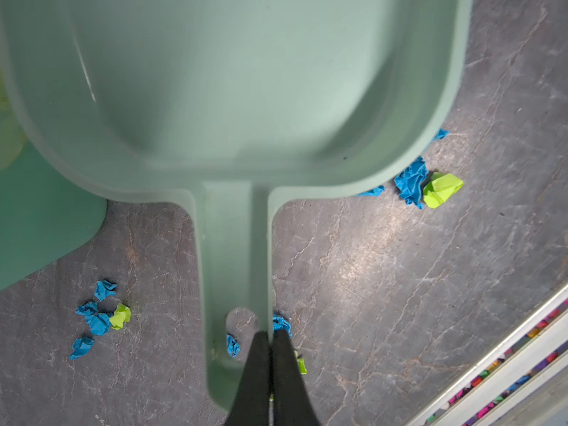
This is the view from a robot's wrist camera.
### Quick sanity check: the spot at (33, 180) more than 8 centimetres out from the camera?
yes

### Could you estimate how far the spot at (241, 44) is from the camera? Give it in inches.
4 inches

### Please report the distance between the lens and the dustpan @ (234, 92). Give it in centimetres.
10 centimetres

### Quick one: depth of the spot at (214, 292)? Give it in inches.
4 inches

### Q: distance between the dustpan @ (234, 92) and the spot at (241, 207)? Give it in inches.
2 inches

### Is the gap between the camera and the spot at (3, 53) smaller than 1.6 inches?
no

